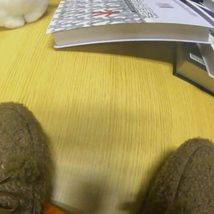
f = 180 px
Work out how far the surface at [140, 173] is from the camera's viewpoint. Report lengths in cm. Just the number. 18.8
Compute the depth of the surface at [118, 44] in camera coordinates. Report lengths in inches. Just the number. 12.0
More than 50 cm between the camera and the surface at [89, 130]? No
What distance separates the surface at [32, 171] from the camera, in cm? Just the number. 10.9
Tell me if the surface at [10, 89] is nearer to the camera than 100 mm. No
